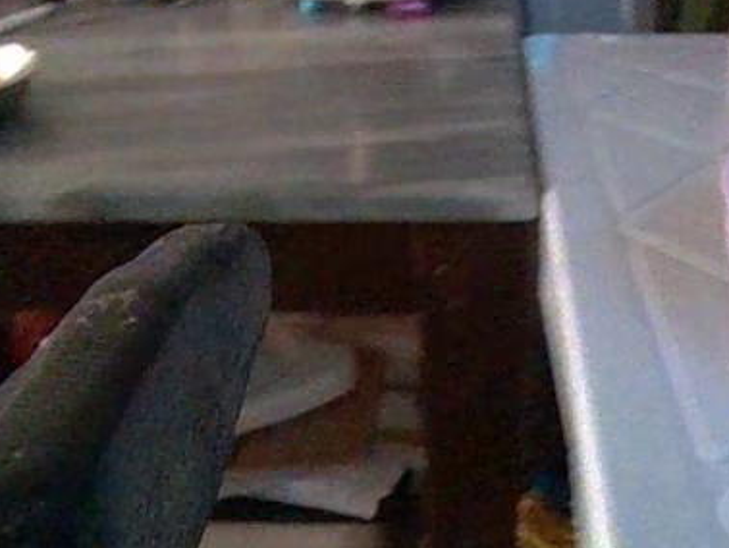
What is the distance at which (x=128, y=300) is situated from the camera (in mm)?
76

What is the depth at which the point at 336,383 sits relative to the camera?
0.912 metres

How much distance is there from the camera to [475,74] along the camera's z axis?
1.751ft

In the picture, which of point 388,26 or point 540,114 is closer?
point 540,114

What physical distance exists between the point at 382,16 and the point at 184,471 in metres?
0.680

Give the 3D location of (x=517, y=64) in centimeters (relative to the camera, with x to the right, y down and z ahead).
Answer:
(11.1, -15.2, 55.3)

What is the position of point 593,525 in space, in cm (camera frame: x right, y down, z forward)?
(5.9, 6.5, 19.9)

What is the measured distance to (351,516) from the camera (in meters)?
0.850

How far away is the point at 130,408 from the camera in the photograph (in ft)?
0.219

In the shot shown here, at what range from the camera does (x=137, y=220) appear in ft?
1.298

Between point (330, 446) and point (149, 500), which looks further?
point (330, 446)

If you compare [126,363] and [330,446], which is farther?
[330,446]

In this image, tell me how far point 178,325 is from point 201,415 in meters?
0.011

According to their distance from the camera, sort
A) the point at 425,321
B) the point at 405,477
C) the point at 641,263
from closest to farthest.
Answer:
the point at 641,263, the point at 425,321, the point at 405,477

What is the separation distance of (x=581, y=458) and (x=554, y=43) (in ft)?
1.564

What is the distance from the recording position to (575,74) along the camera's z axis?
1.766 ft

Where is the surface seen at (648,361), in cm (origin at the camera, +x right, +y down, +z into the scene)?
(9.2, 2.9, 24.4)

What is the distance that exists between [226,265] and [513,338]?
0.344 meters

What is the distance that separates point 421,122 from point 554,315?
20.0 centimetres

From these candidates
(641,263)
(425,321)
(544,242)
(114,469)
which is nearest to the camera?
(114,469)

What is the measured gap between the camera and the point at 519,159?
0.399 meters

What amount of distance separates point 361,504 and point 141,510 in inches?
31.46

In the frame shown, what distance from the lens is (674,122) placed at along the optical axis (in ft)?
1.439
